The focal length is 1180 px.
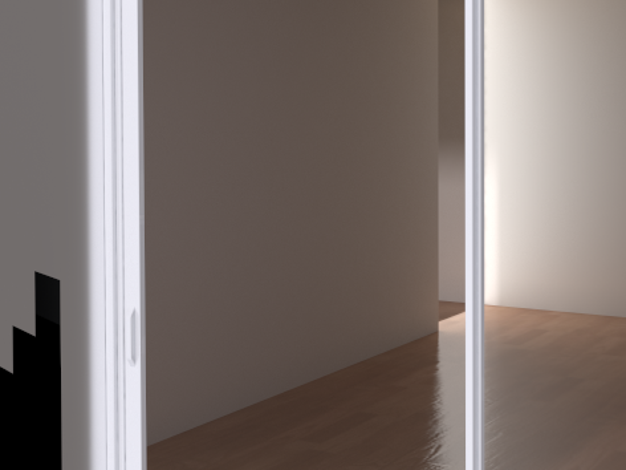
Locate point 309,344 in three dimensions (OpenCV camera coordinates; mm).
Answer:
(-21, 648, 7103)

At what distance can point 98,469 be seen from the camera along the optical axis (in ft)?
11.7

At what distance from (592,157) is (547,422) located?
3506 millimetres

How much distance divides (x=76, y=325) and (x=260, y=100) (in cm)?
315

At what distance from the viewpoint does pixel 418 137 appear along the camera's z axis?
325 inches

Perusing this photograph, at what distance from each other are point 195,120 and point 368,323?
230 cm

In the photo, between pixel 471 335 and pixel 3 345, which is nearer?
pixel 471 335

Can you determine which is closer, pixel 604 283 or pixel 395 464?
pixel 395 464

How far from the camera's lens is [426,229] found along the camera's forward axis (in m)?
8.44

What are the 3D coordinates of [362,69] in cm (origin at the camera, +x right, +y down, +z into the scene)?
(32, -106, 750)

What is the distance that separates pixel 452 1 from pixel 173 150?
4507 mm

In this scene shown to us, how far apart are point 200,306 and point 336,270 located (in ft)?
4.65

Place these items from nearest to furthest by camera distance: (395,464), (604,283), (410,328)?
(395,464) → (410,328) → (604,283)

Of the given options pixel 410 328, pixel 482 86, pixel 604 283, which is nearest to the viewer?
pixel 482 86

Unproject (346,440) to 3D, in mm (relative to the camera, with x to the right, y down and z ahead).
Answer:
(166, 1006, 5917)

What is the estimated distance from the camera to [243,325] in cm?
648

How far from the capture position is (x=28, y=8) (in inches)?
139

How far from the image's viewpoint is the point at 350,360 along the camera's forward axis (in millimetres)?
7557

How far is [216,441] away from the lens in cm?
590

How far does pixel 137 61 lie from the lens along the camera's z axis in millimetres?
3382

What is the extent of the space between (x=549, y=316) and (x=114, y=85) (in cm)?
639

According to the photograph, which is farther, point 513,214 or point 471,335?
point 513,214

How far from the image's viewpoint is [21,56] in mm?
3572
